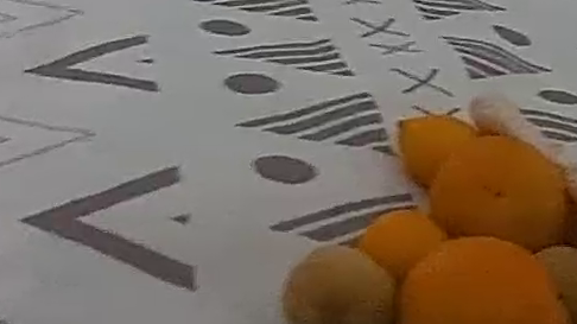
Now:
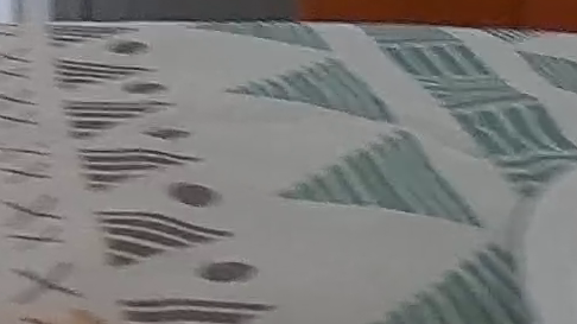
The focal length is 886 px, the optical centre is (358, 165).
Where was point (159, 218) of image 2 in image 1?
[493, 48]
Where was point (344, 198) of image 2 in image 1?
out of view
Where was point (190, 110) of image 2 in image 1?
out of view
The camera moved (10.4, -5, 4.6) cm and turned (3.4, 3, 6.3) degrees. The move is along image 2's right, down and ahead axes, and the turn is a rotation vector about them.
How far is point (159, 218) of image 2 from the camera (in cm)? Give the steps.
Same point in image 1: (493, 48)
Lens distortion: small
With the camera's turn undone = (493, 48) rotated by (-3.4, -3, -6.3) degrees = (435, 90)
Shift in x = 435 - 159 = 276 px
Pixels from centre = 435 - 358 = 77 px
Depth = (focal length · move right - pixels from centre · move ahead) / shift = (886 · 10.4 - 77 · 4.6) / 276 = (9214.4 - 354.2) / 276 = 8860.2 / 276 = 32.1 cm
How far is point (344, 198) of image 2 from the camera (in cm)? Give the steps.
Same point in image 1: out of view, so can't triangulate
Depth by eye ≈ 35.1 cm
